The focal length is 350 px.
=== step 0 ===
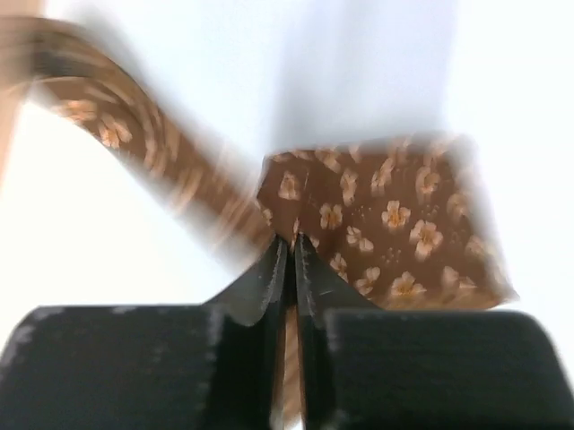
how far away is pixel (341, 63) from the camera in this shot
6.8 in.
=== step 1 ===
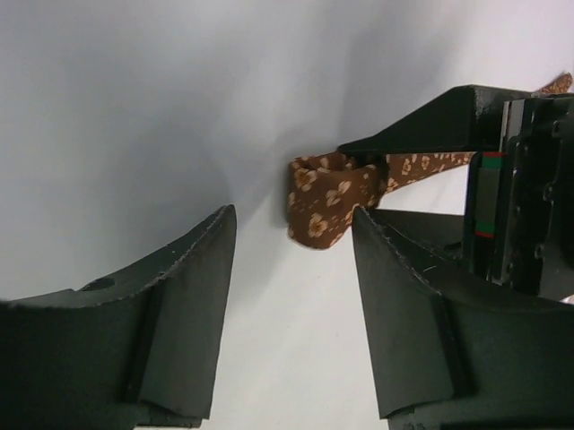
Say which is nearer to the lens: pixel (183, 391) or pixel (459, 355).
Pixel (459, 355).
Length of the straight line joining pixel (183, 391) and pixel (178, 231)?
2.5 in.
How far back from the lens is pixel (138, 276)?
3.1 in.
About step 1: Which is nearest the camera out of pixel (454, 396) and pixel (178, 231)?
Pixel (454, 396).
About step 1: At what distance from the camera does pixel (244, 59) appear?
5.7 in.
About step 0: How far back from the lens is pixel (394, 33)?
6.7 in.
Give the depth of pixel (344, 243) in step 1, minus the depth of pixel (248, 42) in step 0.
1.6 in.
